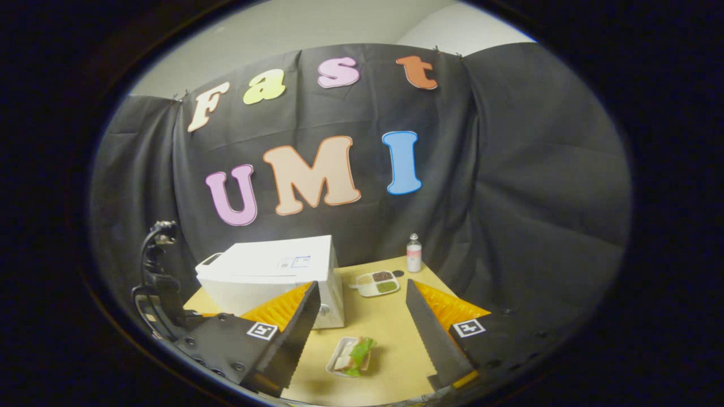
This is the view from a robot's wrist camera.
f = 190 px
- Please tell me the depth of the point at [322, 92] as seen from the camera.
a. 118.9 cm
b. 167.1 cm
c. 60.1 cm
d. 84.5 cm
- c
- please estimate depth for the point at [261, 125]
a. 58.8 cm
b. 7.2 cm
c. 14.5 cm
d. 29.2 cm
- a
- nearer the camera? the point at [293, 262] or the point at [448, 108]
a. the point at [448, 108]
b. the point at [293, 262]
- b
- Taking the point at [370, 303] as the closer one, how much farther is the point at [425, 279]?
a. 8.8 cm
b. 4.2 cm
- a
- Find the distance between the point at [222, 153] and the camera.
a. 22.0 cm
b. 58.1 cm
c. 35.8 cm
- b
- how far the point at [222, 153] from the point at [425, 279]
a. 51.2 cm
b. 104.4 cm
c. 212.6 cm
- b
